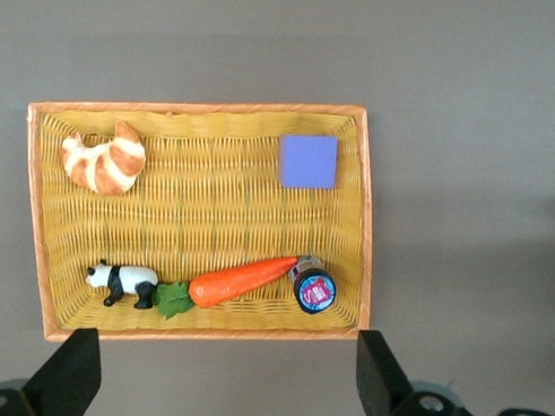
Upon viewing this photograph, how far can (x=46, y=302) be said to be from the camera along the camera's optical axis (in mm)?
512

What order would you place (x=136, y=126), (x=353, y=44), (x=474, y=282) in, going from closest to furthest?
(x=136, y=126), (x=353, y=44), (x=474, y=282)

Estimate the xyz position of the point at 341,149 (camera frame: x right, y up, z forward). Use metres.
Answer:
(0.079, 0.073, 0.546)

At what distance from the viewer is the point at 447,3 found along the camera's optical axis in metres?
0.569

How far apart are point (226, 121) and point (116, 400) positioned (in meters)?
0.406

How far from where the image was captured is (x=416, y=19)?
56.8cm

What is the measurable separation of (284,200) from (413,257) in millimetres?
194

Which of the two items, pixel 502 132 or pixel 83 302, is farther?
pixel 502 132

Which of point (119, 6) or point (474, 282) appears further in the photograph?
point (474, 282)

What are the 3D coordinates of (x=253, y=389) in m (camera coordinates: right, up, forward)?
(-0.033, -0.249, 0.611)

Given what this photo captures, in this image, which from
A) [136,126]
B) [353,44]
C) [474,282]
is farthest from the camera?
[474,282]

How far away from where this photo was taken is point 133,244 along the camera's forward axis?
1.860ft

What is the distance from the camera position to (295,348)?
0.609 m

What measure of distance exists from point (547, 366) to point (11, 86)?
822 mm

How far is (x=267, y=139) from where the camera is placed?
564mm

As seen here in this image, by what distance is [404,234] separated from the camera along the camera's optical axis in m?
0.603

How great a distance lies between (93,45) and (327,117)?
0.309 meters

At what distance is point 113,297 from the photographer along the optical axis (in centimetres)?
54.6

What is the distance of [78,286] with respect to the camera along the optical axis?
550 mm

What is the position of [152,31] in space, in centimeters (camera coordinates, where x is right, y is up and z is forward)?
(-15.9, 22.5, 53.9)

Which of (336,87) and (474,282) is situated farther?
(474,282)

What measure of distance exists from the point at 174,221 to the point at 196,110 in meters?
0.152

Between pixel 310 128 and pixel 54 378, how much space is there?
1.508ft
